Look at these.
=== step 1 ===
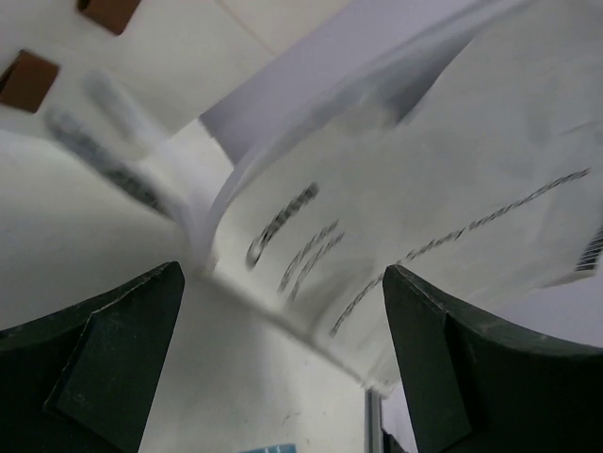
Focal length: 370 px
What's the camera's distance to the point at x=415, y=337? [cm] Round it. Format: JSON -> {"estimate_cm": 11}
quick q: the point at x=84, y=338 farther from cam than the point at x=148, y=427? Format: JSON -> {"estimate": false}
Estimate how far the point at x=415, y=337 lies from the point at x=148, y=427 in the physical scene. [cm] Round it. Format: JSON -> {"estimate_cm": 19}
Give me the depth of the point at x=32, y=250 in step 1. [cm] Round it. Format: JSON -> {"estimate_cm": 21}
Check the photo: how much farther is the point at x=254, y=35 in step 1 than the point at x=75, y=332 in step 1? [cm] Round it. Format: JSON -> {"estimate_cm": 17}
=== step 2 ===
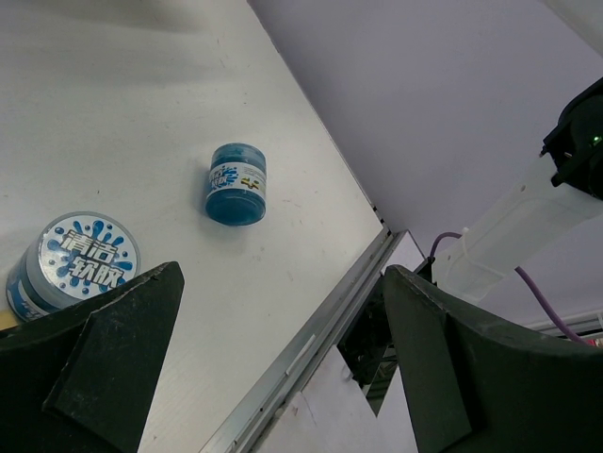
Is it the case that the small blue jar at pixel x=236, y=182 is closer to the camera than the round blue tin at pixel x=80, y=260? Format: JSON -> {"estimate": false}
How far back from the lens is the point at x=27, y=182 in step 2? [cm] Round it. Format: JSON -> {"estimate_cm": 29}
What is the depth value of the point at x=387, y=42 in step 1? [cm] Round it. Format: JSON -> {"estimate_cm": 47}
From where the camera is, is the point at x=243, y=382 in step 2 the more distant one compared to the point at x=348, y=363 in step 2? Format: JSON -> {"estimate": false}
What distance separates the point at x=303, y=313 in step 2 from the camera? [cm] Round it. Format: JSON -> {"estimate_cm": 46}
